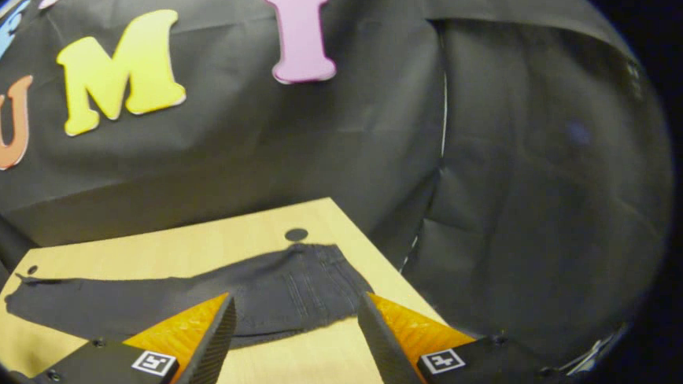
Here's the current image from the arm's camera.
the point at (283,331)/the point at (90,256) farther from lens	point at (90,256)
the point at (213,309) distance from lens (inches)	4.3
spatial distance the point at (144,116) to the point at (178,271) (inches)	15.8
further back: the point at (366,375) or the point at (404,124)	point at (404,124)
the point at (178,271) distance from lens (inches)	16.0
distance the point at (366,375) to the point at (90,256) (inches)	28.7
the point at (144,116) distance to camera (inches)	16.2
